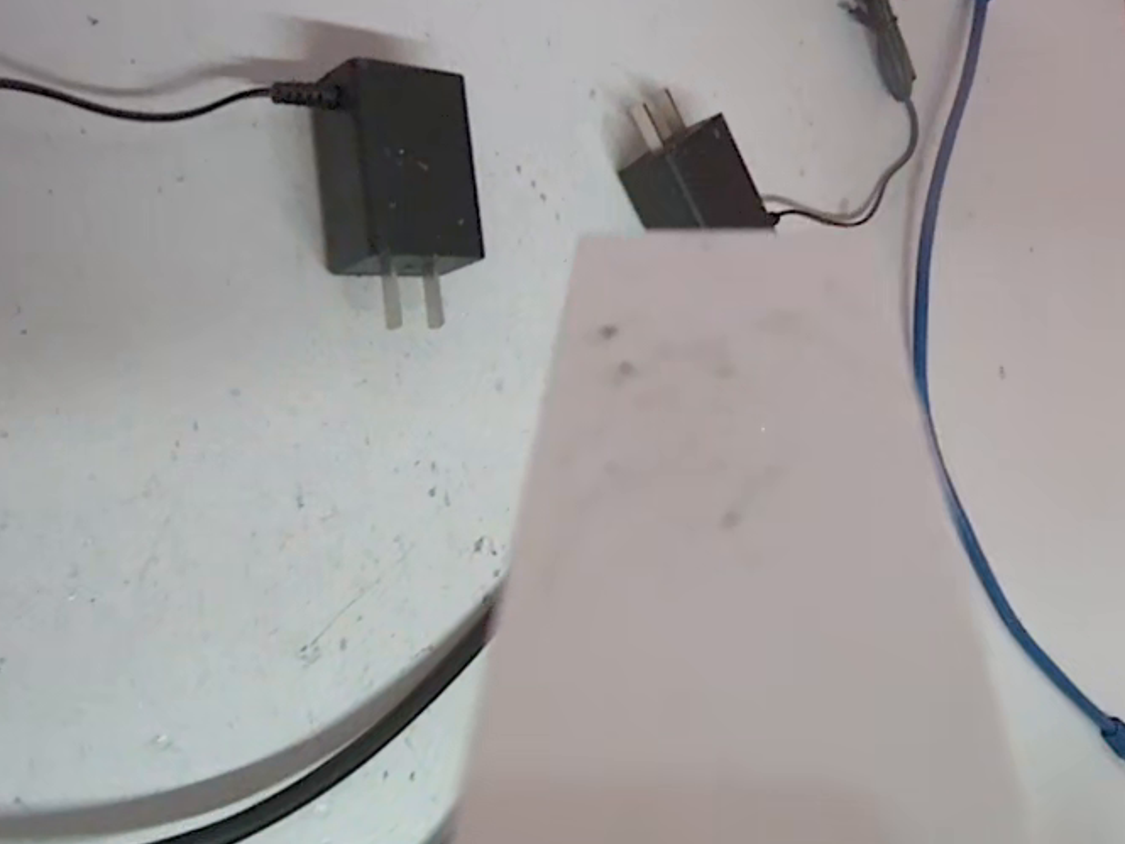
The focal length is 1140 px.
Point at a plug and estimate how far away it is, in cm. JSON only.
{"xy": [401, 220], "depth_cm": 29.3}
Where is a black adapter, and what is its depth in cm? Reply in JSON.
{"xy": [696, 193], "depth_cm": 37.4}
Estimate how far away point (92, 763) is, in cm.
25.0
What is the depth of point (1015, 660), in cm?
51.9
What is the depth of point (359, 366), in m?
0.31
